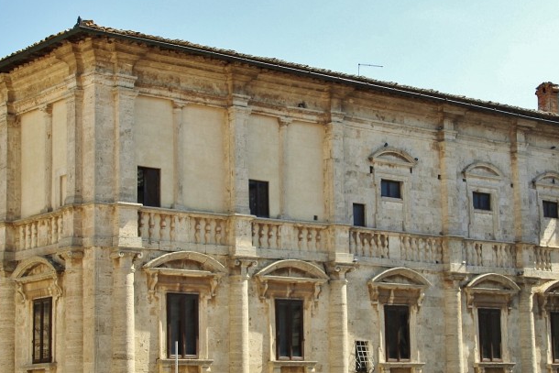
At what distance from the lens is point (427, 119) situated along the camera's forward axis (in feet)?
114

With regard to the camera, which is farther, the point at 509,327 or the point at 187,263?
the point at 509,327

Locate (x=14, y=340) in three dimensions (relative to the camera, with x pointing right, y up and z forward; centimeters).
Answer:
(-693, -402, 3038)

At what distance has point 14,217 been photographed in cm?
3128

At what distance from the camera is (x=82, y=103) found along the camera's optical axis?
2910 cm

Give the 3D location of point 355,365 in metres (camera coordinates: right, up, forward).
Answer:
(2.08, -4.91, 31.64)

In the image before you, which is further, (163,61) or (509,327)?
(509,327)

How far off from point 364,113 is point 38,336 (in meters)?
11.1

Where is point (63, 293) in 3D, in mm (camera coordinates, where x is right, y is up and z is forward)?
(-5322, -2647, 28674)

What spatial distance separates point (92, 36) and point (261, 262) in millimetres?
7250

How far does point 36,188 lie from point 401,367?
1124cm

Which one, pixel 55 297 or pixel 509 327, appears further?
pixel 509 327

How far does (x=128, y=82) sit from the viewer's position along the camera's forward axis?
28962mm

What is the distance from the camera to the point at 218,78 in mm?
30602

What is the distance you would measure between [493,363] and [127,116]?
13.4 meters

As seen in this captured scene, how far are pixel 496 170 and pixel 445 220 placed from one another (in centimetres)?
285

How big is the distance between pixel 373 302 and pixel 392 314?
0.85 meters

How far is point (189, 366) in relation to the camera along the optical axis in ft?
94.1

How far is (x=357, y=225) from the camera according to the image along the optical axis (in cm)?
3271

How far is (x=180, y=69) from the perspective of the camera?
1180 inches

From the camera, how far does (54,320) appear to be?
28985 mm
